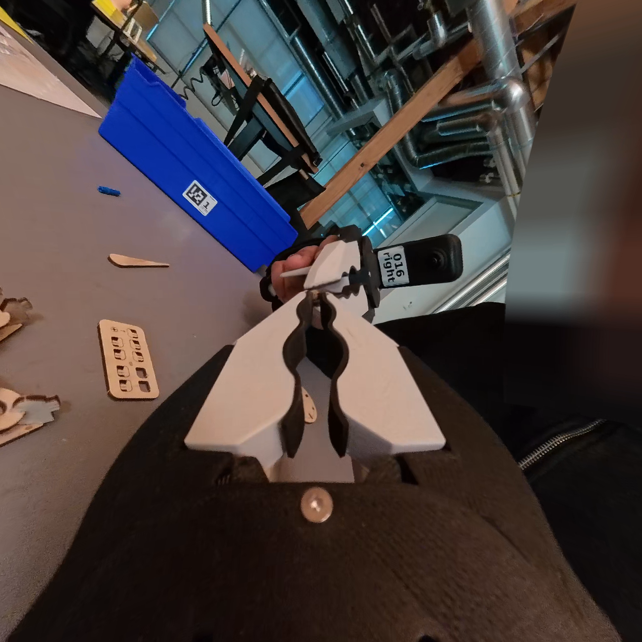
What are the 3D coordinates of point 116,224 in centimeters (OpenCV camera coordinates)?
(-18.1, -8.5, 23.8)

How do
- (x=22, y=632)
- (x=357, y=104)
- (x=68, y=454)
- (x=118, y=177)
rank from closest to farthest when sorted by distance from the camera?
(x=22, y=632), (x=68, y=454), (x=118, y=177), (x=357, y=104)

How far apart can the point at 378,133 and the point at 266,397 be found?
122.22 inches

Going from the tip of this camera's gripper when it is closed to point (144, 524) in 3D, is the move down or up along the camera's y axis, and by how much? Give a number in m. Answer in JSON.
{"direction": "down", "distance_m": 0.053}

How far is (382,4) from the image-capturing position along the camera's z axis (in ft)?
10.108

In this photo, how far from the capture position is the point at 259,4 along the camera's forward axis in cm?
480.5

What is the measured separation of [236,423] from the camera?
6.9cm

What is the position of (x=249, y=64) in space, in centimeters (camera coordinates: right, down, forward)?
(-53.4, -192.0, 201.5)

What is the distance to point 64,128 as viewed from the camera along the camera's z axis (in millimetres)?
285

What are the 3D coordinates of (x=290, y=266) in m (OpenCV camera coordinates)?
(-0.029, -0.052, 0.256)

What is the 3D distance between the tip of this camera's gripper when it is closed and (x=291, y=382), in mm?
80

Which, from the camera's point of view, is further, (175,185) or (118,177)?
(175,185)

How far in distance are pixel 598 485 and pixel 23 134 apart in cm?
52.3

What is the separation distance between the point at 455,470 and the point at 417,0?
4348mm

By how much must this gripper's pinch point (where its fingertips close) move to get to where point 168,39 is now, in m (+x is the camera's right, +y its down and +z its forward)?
(-2.689, -4.938, 4.583)

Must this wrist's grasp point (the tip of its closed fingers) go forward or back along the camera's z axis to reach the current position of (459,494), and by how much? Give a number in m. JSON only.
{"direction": "back", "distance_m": 0.097}

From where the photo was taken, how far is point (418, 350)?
385mm

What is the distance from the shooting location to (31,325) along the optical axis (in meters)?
0.127

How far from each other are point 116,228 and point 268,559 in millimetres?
282

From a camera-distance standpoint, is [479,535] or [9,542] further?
[9,542]

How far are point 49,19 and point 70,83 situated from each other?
203.6cm

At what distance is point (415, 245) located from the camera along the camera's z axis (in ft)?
0.877

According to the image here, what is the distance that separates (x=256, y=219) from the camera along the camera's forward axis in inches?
16.37

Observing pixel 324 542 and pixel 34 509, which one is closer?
pixel 324 542

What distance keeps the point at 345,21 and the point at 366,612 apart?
5.162 m

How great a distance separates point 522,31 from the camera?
6.818ft

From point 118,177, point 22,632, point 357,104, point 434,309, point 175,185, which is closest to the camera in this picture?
point 22,632
